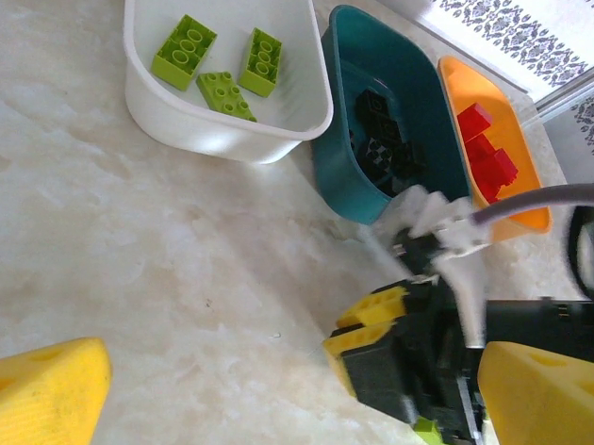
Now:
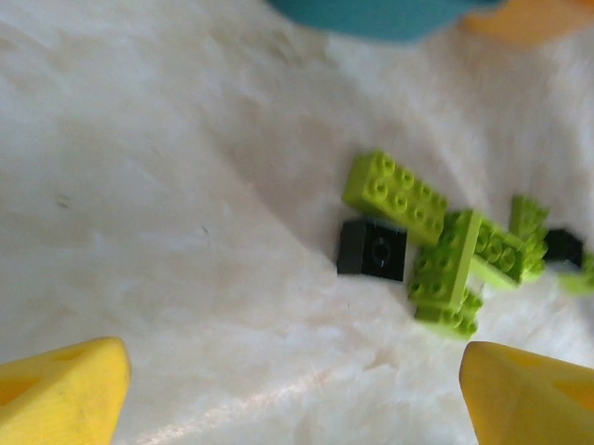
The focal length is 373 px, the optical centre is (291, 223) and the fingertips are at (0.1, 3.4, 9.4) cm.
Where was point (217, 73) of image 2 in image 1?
[294, 239]
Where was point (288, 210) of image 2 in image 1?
[329, 329]
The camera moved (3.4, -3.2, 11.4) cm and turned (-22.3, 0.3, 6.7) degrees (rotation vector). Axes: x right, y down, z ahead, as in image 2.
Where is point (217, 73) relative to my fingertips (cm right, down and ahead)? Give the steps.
Same point in image 1: (294, 239)
Lens distortion: small
With the camera's turn undone = (294, 239) rotated by (22.3, -0.3, -6.7) degrees = (285, 88)
Disparity in x = 285 − 217 = 68 px
Pixels from centre = 285 − 291 = -6 px
Depth = (focal length × move right − pixels from centre × move ahead) ÷ disparity = (373 × 3.4 − (-6) × 11.4) ÷ 68 = (1268.2 − (-68.4)) ÷ 68 = 1336.6 ÷ 68 = 19.7 cm
Right of the camera = (x − centre x) × depth ÷ focal length = (217 − 291) × 19.7 ÷ 373 = -3.9 cm
Down from the camera = (y − centre y) × depth ÷ focal length = (73 − 223) × 19.7 ÷ 373 = -7.9 cm
From the fingertips = (right, down, depth) − fingertips = (-3.9, -7.9, 19.7) − (0.1, 3.4, 9.4) = (-4.0, -11.3, 10.3) cm
If I closed now, would that point be between the fingertips? no
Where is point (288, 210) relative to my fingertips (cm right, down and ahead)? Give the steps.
Same point in image 1: (329, 329)
Lens distortion: small
With the camera's turn undone = (329, 329) rotated by (22.3, -0.3, -6.7) degrees = (329, 176)
Disparity in x = 329 − 288 = 41 px
Pixels from centre = 329 − 291 = 38 px
Depth = (focal length × move right − pixels from centre × move ahead) ÷ disparity = (373 × 3.4 − 38 × 11.4) ÷ 41 = (1268.2 − 433.2) ÷ 41 = 835 ÷ 41 = 20.4 cm
Right of the camera = (x − centre x) × depth ÷ focal length = (288 − 291) × 20.4 ÷ 373 = -0.2 cm
Down from the camera = (y − centre y) × depth ÷ focal length = (210 − 223) × 20.4 ÷ 373 = -0.7 cm
From the fingertips = (right, down, depth) − fingertips = (-0.2, -0.7, 20.4) − (0.1, 3.4, 9.4) = (-0.3, -4.1, 11.0) cm
If I closed now, would that point be between the fingertips? no
